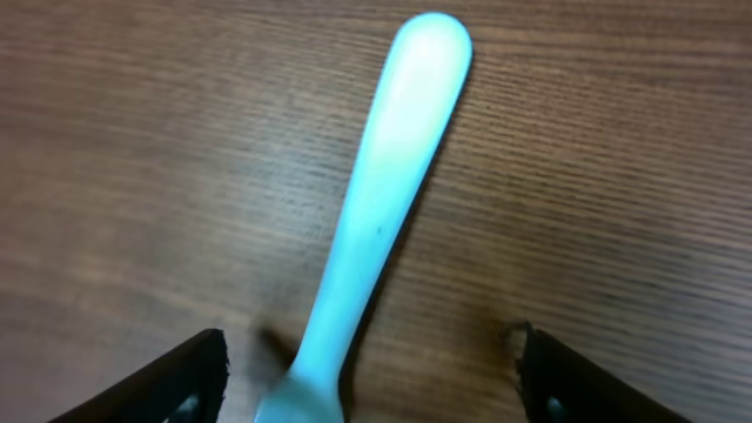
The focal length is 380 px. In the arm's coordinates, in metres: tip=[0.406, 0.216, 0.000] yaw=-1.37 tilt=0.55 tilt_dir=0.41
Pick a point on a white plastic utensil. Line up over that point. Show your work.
White plastic utensil: at (427, 65)
Going straight down, the gripper lands at: (378, 336)
Offset right in the image ≈ 0.013 m
Offset up in the image ≈ 0.074 m
Image right, in the arm's axes = (cos(yaw), sin(yaw)) = (cos(-1.37), sin(-1.37)) = (0.199, -0.980)
Image up, in the arm's axes = (-sin(yaw), cos(yaw)) = (0.980, 0.199)
Move = offset right × image right + offset up × image up = 0.013 × (0.199, -0.980) + 0.074 × (0.980, 0.199) = (0.075, 0.002) m
Goal = tip + move = (0.406, 0.216) + (0.075, 0.002) = (0.481, 0.218) m
Distance to move = √(0.075² + 0.002²) = 0.075 m
Lined up to begin with (within 0.02 m)? 0.075 ≥ 0.02, so no
